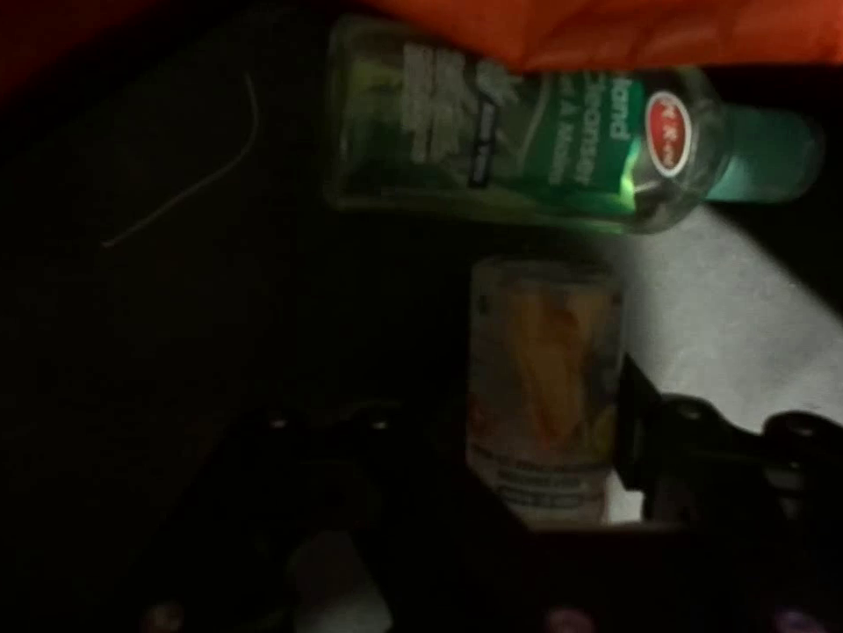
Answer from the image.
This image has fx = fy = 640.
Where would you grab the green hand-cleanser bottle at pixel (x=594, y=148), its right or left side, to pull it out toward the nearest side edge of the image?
right
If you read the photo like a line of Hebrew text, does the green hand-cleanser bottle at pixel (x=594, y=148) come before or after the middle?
before
